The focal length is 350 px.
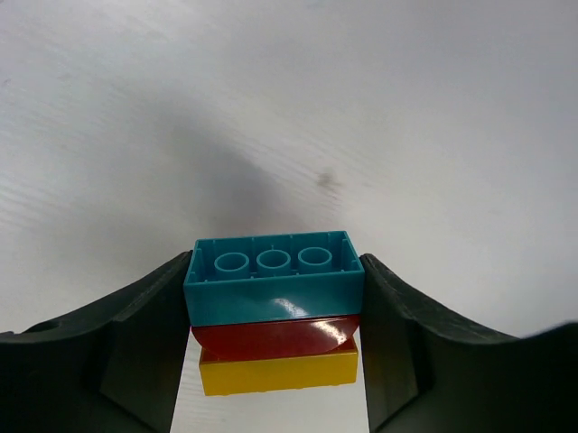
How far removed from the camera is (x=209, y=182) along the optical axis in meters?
0.17

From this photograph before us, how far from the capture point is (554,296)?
0.32m

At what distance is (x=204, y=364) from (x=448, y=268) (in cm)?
19.6

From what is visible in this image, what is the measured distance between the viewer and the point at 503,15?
19.3 cm

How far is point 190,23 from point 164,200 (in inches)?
3.11

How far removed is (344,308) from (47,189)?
0.443 ft

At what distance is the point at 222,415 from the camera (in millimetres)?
239

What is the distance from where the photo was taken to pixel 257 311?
12.5 centimetres

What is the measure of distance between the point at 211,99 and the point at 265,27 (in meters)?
0.04

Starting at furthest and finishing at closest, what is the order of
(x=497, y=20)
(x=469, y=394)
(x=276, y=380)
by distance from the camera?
(x=497, y=20) > (x=276, y=380) > (x=469, y=394)

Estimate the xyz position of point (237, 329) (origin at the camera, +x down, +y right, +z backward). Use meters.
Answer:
(0.039, -0.018, -0.128)

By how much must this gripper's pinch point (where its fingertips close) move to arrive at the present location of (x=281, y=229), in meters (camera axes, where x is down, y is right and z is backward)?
(-0.013, 0.003, -0.049)

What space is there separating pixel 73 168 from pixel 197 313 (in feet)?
0.29

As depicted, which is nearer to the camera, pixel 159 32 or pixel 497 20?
pixel 159 32

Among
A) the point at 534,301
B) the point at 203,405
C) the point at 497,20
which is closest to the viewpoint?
the point at 497,20

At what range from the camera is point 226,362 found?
0.445 ft

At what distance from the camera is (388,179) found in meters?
0.21

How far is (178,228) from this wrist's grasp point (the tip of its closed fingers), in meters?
0.06

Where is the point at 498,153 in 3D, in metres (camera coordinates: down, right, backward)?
(-0.045, 0.140, -0.231)

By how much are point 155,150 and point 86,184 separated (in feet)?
0.11

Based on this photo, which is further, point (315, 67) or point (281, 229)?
point (281, 229)

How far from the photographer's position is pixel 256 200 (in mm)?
187

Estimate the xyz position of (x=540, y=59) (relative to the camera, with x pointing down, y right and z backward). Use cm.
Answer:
(-10.0, 15.6, -21.3)

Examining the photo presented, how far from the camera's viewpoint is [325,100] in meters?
0.18

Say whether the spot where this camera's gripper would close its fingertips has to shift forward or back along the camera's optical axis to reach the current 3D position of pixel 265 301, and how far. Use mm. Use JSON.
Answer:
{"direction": "back", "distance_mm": 26}

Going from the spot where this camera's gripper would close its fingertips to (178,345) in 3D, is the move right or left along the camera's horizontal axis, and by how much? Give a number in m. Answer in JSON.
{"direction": "left", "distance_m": 0.032}

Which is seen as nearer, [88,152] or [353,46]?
[88,152]
